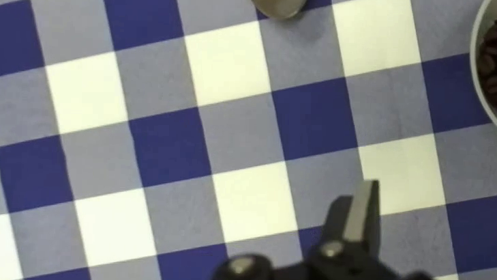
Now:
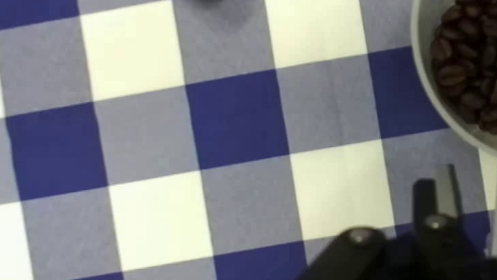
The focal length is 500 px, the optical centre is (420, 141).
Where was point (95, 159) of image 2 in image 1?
[200, 153]
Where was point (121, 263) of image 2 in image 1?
[224, 236]
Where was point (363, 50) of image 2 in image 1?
[417, 59]
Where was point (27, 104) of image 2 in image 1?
[145, 110]
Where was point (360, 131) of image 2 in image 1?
[416, 127]
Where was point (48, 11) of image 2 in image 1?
[159, 33]
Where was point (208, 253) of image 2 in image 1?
[294, 228]
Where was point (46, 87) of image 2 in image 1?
[159, 95]
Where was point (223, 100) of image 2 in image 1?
[303, 103]
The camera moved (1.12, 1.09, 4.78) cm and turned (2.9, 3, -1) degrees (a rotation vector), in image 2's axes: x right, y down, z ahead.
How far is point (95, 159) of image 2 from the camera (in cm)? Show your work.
Match in image 1: (200, 153)
Lens distortion: small
Without the rotation = (200, 153) rotated by (-2.9, -3, 1) degrees = (167, 175)
Shift in x = 167 − 95 = 72 px
Pixels from centre = 167 − 420 = -253 px
Depth = (focal length × move right − pixels from centre × move ahead) ÷ shift = (500 × 1.12 − (-253) × 4.78) ÷ 72 = (560 − (-1209.34)) ÷ 72 = 1769.34 ÷ 72 = 24.6 cm
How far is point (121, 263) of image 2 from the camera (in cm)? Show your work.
Match in image 1: (224, 236)
Lens distortion: small
Without the rotation = (224, 236) rotated by (-2.9, -3, 1) degrees = (189, 261)
Shift in x = 189 − 121 = 68 px
Pixels from centre = 189 − 420 = -231 px
Depth = (focal length × move right − pixels from centre × move ahead) ÷ shift = (500 × 1.12 − (-231) × 4.78) ÷ 68 = (560 − (-1104.18)) ÷ 68 = 1664.18 ÷ 68 = 24.5 cm
